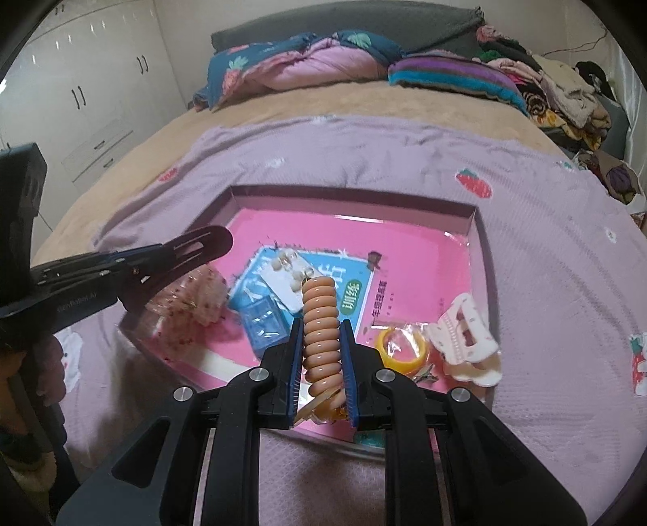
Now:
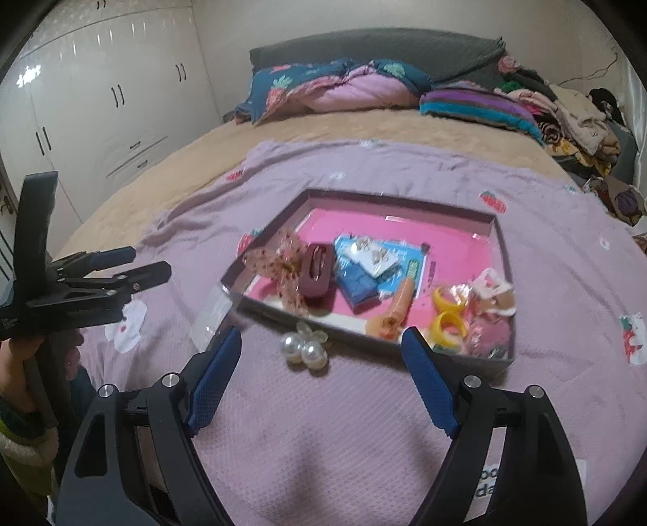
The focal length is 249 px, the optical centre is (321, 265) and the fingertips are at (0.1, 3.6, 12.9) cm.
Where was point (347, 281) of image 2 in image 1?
[250, 325]
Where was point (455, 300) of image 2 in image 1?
[411, 350]
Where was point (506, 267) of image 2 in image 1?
[491, 286]
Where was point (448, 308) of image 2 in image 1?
[398, 366]
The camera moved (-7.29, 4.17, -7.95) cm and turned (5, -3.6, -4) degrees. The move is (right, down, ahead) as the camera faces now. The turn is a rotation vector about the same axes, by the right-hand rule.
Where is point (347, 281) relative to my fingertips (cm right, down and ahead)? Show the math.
Match in image 1: (250, 325)
Lens distortion: small
With the camera's turn undone = (250, 325) rotated by (-5, 3.6, 4) degrees = (260, 343)
Parallax in x = 260 − 347 = -87 px
Pixels from centre = 260 − 321 = -61 px
Depth = (focal length × move right − pixels from centre × move ahead) ÷ parallax = (249 × (-7.29) − (-61) × (-7.95)) ÷ (-87) = (-1815.21 − 484.95) ÷ (-87) = -2300.16 ÷ (-87) = 26.4 cm
Right of the camera = (x − centre x) × depth ÷ focal length = (347 − 321) × 26.4 ÷ 249 = 2.8 cm
Down from the camera = (y − centre y) × depth ÷ focal length = (281 − 265) × 26.4 ÷ 249 = 1.7 cm
Offset = (right, down, depth) − fingertips = (2.8, 1.7, 26.4) − (0.1, 3.6, 12.9) = (2.7, -1.9, 13.5) cm
Would closing now pinch that exact spot? no
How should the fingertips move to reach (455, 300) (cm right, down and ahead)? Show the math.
Match in image 1: (411, 350)
Lens distortion: large, but it mostly cancels out here
With the camera's turn undone = (411, 350) rotated by (-5, 3.6, 4) degrees = (425, 385)
Parallax in y = 385 − 300 = 85 px
Pixels from centre = 385 − 265 = 120 px
Depth = (focal length × move down − pixels from centre × move ahead) ÷ parallax = (249 × 4.17 − 120 × (-7.95)) ÷ 85 = (1038.33 − (-954)) ÷ 85 = 1992.33 ÷ 85 = 23.4 cm
Right of the camera ≈ 14.2 cm
Down from the camera ≈ 3.7 cm
Offset = (right, down, depth) − fingertips = (14.2, 3.7, 23.4) − (0.1, 3.6, 12.9) = (14.1, 0.1, 10.5) cm
Would closing now pinch that exact spot? no
